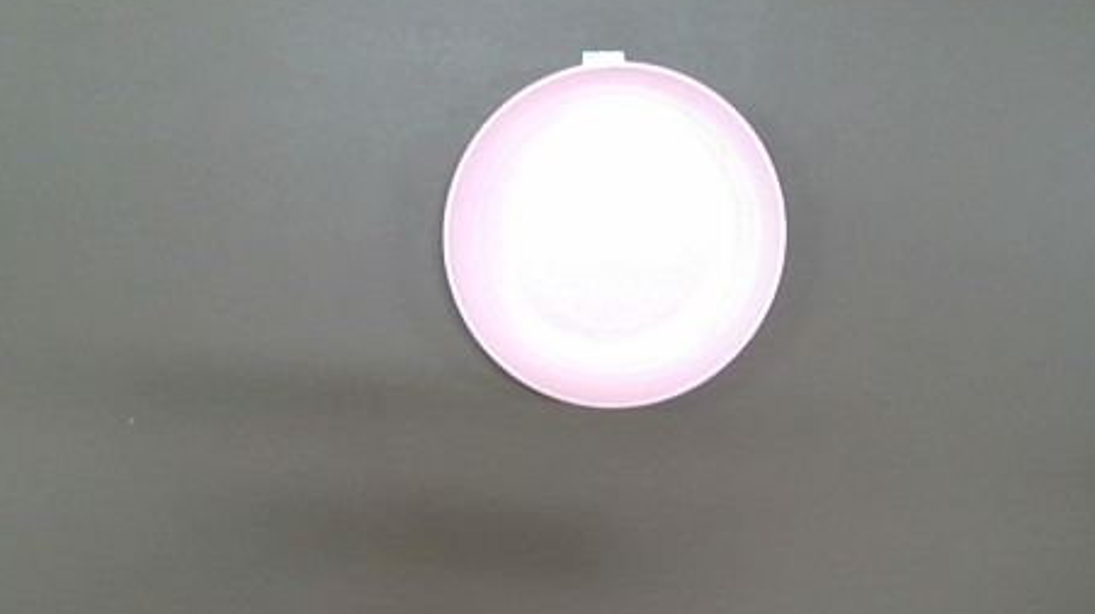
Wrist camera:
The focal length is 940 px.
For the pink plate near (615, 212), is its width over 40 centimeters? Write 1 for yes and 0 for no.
0
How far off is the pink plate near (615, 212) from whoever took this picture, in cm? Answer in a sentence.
It's 56 centimeters away.
